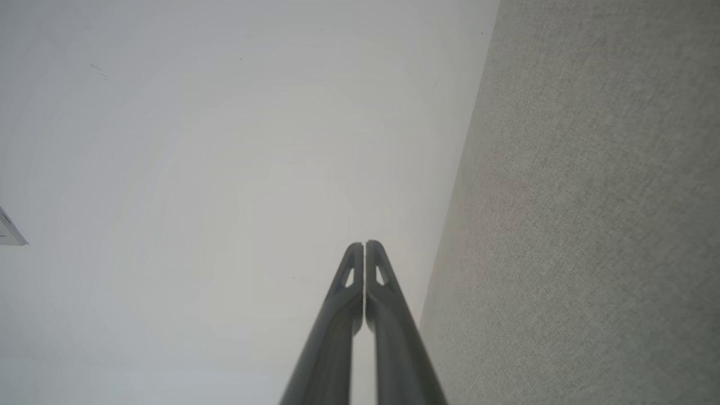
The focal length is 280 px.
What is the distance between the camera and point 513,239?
23.8 centimetres

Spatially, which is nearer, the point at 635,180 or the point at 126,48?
the point at 635,180

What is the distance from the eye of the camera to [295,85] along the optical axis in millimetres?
539

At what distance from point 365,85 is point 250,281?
579 mm

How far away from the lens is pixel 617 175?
5.68 inches

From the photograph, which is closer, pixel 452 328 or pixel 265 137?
pixel 452 328

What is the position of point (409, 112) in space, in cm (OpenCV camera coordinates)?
(10.5, -18.0, 56.8)

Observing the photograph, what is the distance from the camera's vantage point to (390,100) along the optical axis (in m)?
0.557

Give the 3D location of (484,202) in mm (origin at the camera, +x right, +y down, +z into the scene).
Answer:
(136, 3, 300)

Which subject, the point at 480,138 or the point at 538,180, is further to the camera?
the point at 480,138

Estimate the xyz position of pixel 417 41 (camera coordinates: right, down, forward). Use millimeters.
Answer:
(107, -290, 504)

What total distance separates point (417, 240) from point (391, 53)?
1.428 ft

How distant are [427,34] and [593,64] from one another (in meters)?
0.402

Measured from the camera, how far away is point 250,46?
503 mm

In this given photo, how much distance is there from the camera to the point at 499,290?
10.03 inches

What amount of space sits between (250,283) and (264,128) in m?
0.429

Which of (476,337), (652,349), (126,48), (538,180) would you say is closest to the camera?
(652,349)

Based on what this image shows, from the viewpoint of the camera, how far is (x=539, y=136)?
0.693 feet

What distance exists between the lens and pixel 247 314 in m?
0.798

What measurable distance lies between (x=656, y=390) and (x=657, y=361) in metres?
0.014

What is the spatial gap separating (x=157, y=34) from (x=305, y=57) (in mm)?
251

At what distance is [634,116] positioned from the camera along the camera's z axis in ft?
0.444

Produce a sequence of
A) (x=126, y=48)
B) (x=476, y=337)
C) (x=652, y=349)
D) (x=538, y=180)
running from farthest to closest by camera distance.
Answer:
1. (x=126, y=48)
2. (x=476, y=337)
3. (x=538, y=180)
4. (x=652, y=349)
